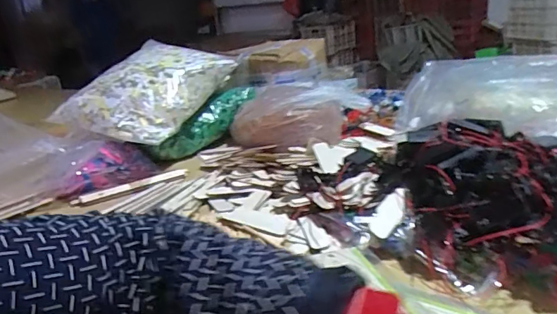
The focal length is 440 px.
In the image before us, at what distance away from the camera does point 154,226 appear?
0.319 m

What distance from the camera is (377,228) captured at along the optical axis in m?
0.587

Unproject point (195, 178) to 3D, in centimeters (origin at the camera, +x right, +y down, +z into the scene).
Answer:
(-17.0, 4.3, 90.6)

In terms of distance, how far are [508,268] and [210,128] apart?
2.291ft

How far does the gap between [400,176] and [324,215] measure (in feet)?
0.400

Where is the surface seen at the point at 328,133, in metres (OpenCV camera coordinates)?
(0.110, -0.053, 0.974)

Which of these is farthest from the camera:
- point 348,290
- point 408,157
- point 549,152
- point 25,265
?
point 408,157

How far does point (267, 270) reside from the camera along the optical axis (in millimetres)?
290

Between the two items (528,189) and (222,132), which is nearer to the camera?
(528,189)

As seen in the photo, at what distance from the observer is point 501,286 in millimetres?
492

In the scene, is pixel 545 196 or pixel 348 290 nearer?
pixel 348 290

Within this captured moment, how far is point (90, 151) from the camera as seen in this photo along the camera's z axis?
86.0cm

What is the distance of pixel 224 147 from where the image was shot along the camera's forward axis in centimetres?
102.1

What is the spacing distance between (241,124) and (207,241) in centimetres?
71.0

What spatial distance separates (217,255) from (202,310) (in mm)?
37

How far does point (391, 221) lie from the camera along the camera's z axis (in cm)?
58.8

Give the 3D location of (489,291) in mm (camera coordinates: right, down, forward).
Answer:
(236, 150, 498)

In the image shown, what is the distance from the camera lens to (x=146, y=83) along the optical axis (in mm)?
938

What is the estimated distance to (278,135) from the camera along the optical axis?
3.106 ft

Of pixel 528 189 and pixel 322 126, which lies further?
pixel 322 126

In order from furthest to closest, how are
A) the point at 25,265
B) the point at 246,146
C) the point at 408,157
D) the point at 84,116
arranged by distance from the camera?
the point at 246,146
the point at 84,116
the point at 408,157
the point at 25,265

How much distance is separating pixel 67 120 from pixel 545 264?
866mm

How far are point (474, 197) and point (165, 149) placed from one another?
0.667m
